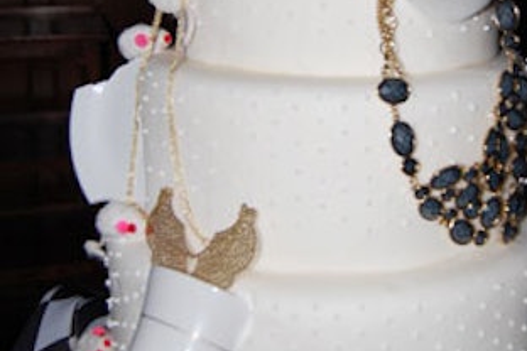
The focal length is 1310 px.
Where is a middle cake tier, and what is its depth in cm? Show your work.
Location: (309, 159)
Endpoints: (141, 139), (478, 159)
Span in the image = √((478 - 141)² + (159 - 139)²) = 338 px
Physical span ≈ 21.7 cm
Depth = focal length × physical span / span in the image = 1310 × 21.7 / 338 = 84.1 cm
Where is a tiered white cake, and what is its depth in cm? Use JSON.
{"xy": [315, 127], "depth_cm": 82.5}
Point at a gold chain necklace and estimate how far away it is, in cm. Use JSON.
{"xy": [505, 135], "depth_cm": 88.1}
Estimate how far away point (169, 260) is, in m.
0.850
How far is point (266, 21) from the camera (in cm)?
85.3
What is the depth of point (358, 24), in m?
0.843
